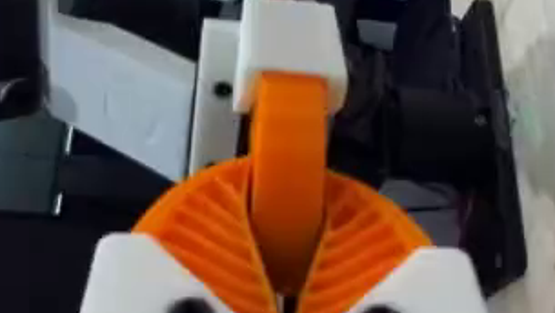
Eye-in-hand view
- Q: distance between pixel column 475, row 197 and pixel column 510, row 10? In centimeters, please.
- around 12.5 centimeters
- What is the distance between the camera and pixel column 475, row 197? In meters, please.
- around 0.435 meters
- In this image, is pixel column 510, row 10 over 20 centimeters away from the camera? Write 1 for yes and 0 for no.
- 1
